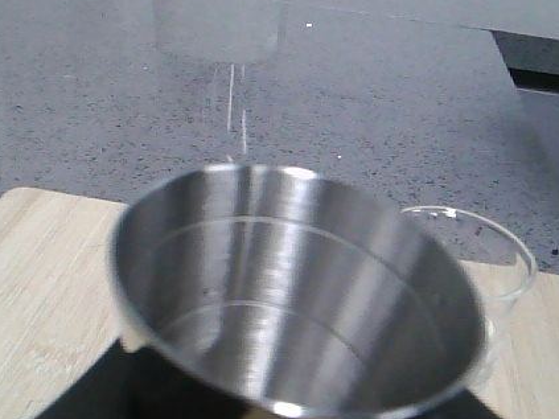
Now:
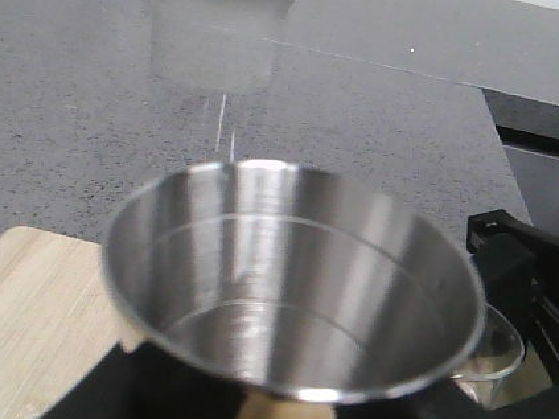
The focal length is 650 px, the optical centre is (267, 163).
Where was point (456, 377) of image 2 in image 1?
hidden
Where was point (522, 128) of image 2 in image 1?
[534, 68]
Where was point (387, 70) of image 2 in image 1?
[393, 21]
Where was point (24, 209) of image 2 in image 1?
[26, 174]
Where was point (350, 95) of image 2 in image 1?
[355, 47]
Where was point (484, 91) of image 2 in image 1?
[494, 34]
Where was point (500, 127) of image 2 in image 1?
[512, 69]
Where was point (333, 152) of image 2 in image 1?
[338, 102]
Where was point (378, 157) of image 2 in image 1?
[385, 104]
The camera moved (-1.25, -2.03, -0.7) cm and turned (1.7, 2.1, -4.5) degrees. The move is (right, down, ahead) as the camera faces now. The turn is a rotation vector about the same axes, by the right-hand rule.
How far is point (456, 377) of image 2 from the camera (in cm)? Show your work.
Same point in image 1: hidden, so can't triangulate
Depth ≈ 22.9 cm
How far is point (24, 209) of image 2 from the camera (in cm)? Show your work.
Same point in image 1: (26, 174)
Lens distortion: small
Without the rotation = (26, 174) rotated by (-1.7, -2.1, 4.5) degrees = (-2, 173)
Parallax in y = 173 - 209 = -36 px
Pixels from centre = 173 - 163 = 10 px
Depth = (focal length * move down - pixels from centre * move ahead) / parallax = (650 * (-2.03) - 10 * (-0.7)) / (-36) = (-1319.5 - (-7)) / (-36) = -1312.5 / (-36) = 36.5 cm
